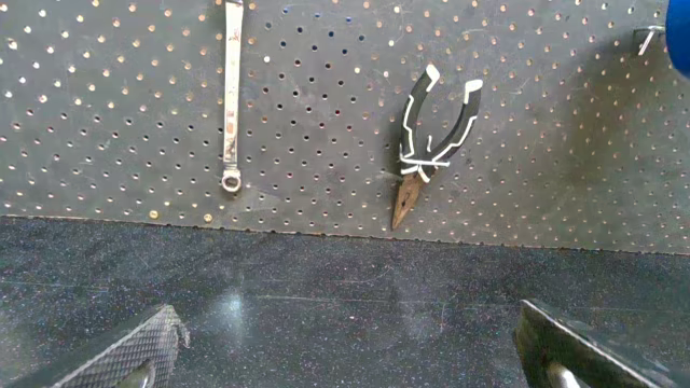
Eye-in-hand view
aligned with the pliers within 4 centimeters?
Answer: No.
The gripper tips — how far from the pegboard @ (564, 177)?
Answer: About 36.5 centimeters.
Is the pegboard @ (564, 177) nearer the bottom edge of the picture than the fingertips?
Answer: No.
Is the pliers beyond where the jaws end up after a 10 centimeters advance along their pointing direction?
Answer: Yes.
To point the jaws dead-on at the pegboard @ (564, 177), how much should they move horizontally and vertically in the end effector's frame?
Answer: 22.1 centimeters to the right, 7.3 centimeters down.
